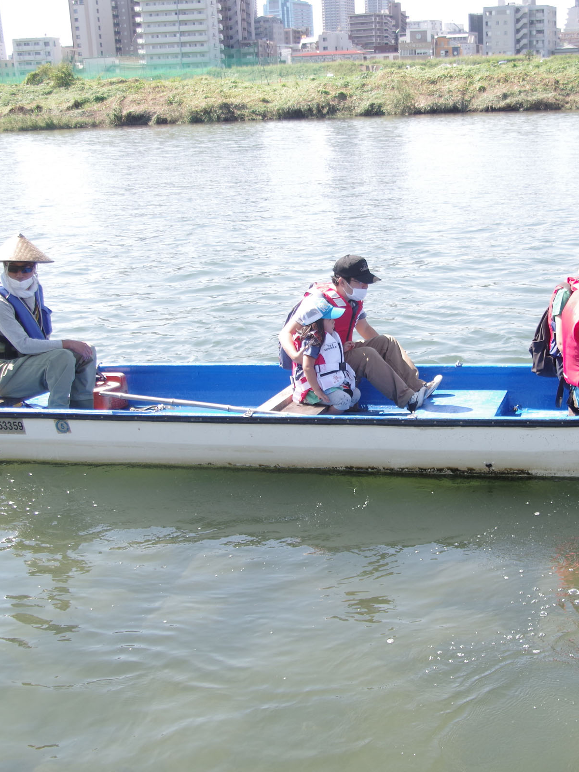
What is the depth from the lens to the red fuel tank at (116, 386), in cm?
835.9
